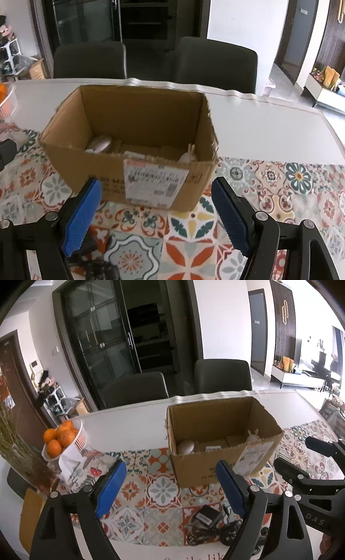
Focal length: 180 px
> distance from camera to the grey oval mouse at column 100, row 143, in mm? Tell me briefly.
The depth is 354 mm.
> How far is the cardboard box at column 101, row 165 to the grey oval mouse at column 100, row 143, in mm? Tell me briefly.
My estimate is 154 mm.
> Say how much deeper the point at column 146, row 66 sits than the point at column 133, row 269. Measure in mm. Tell me briefly.
Estimated 1974 mm.
